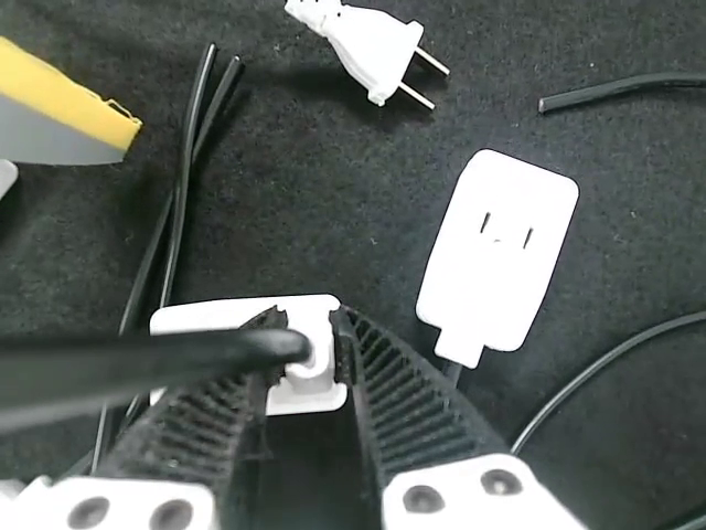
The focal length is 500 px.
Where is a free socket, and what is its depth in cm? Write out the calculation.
Location: (498, 258)
Opposite edges: (455, 362), (528, 163)
Span in the image = √((528 - 455)² + (362 - 163)²) = 212 px
Physical span ≈ 5.6 cm
Distance = focal length × physical span / span in the image = 500 × 5.6 / 212 = 13.2 cm
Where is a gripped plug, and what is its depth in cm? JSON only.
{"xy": [311, 370], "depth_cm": 12.0}
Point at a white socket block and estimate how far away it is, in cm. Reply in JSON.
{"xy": [200, 319], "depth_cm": 12.9}
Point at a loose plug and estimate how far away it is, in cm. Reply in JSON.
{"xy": [365, 42], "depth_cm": 14.2}
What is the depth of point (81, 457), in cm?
13.7
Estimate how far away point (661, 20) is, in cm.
16.2
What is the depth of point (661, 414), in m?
0.144
